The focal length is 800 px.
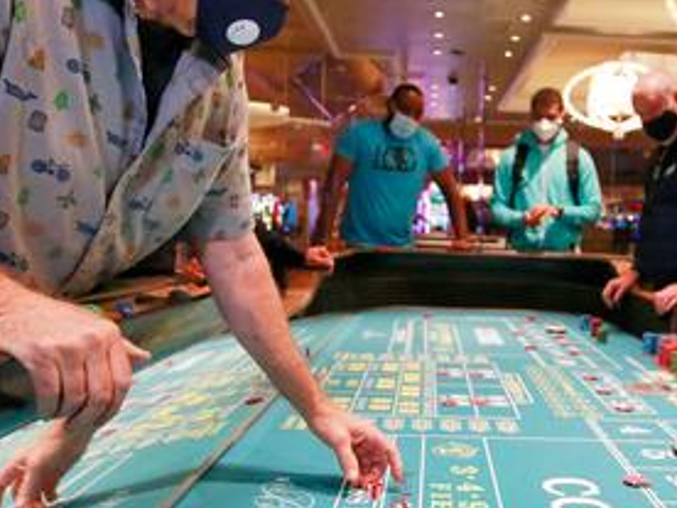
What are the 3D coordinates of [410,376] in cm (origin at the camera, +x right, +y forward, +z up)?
(19, 200, -30)

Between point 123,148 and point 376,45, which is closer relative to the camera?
point 123,148

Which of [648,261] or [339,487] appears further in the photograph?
[648,261]

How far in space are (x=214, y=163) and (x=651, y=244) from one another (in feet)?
7.47

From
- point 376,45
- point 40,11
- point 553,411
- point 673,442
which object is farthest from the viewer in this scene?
point 376,45

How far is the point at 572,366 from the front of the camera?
2183 millimetres

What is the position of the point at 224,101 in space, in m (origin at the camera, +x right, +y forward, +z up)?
(-0.19, 1.41, 0.26)

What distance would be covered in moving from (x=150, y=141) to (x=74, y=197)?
0.14 meters

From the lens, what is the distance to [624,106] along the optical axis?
26.6ft

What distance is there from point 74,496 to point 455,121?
15.2 m

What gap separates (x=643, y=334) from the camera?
2622mm

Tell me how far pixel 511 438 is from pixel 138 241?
2.44 ft

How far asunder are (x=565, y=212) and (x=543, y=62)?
25.0 feet

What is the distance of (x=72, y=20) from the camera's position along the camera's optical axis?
115cm

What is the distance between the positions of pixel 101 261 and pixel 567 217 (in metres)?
3.87

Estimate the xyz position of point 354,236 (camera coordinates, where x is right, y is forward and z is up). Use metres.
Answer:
(0.11, 4.83, 0.11)

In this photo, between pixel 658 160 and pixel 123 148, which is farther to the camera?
pixel 658 160

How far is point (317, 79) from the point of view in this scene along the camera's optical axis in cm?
1125

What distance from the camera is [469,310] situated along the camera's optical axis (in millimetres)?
3557

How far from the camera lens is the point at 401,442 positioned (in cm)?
142

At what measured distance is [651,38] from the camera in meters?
9.25

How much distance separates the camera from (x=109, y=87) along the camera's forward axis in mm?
1220

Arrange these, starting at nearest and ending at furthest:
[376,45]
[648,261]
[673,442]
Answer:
[673,442] < [648,261] < [376,45]
